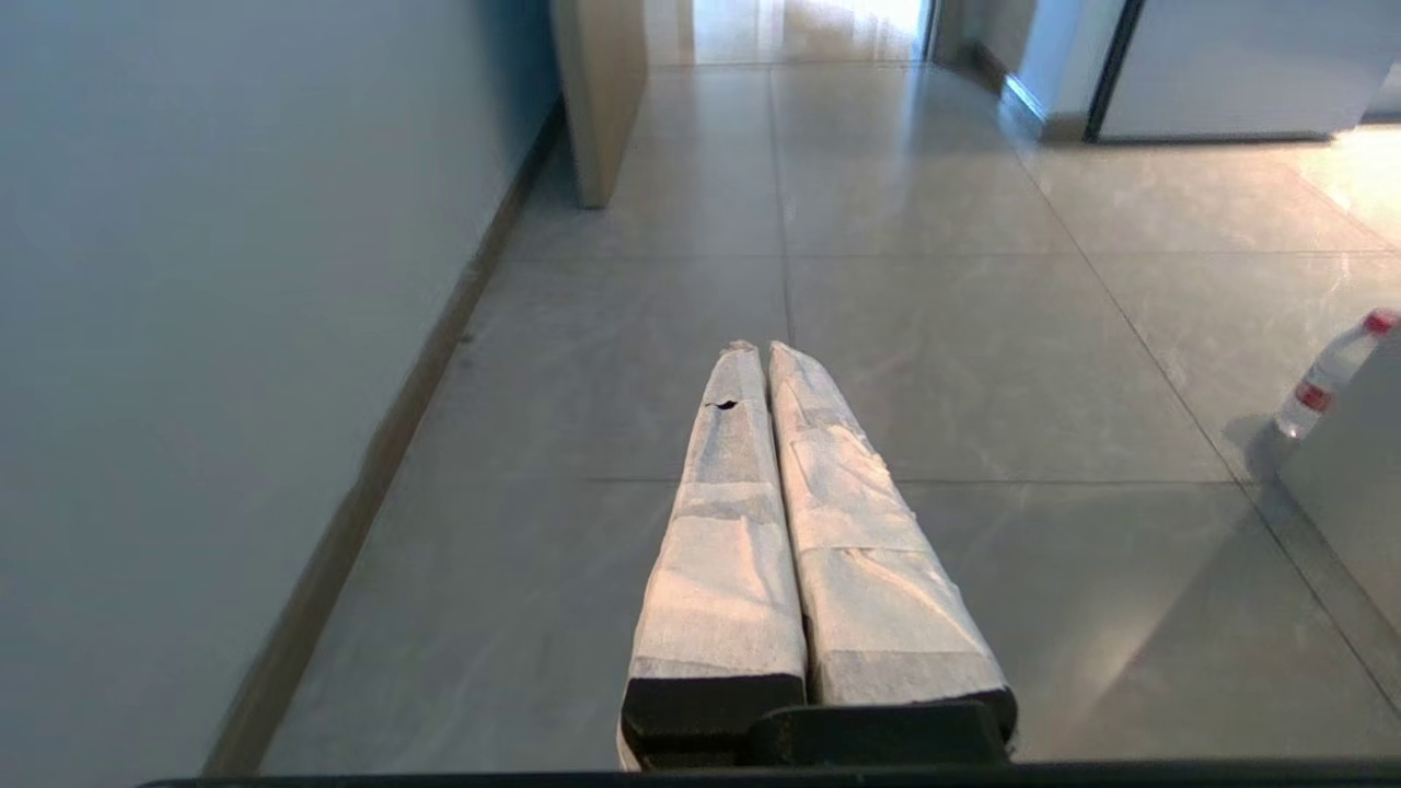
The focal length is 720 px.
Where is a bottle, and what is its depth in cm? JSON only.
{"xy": [1350, 348], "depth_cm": 93.1}
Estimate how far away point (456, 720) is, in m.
0.771
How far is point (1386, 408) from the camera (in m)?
0.815
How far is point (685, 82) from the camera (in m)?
2.253
